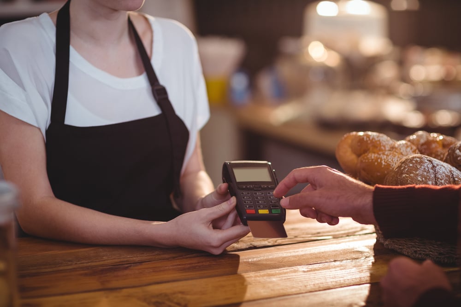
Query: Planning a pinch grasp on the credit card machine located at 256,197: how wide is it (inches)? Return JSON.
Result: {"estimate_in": 3.0}
